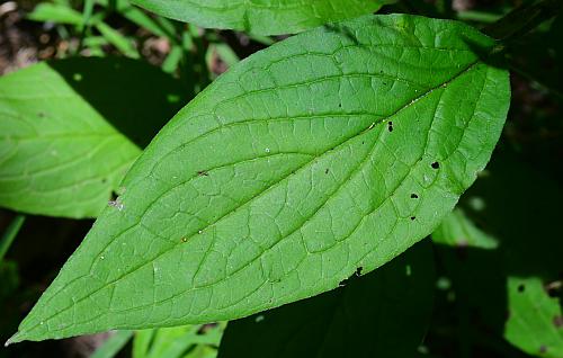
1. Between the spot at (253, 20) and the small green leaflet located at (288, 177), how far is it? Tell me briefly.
Close to 3.8 centimetres.
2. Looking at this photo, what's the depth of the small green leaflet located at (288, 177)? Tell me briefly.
Around 18.5 centimetres.
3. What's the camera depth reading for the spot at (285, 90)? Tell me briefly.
I'd say 18.9 centimetres.
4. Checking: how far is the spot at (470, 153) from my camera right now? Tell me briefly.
That's 19.3 centimetres.
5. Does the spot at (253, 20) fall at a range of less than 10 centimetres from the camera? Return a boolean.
False
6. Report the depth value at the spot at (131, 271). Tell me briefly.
About 17.7 centimetres from the camera.
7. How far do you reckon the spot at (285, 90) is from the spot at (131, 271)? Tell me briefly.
That's roughly 4.5 centimetres.
